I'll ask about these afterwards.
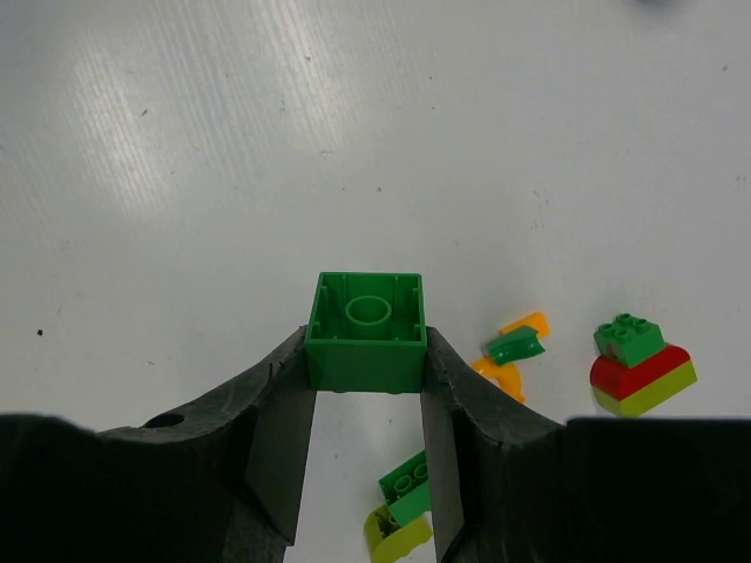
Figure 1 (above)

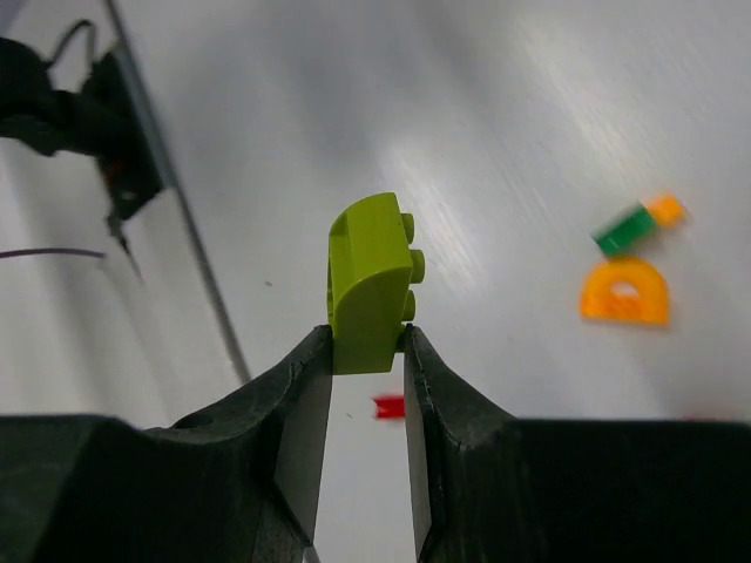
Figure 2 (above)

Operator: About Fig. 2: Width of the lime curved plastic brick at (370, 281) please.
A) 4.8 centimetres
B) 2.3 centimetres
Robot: B
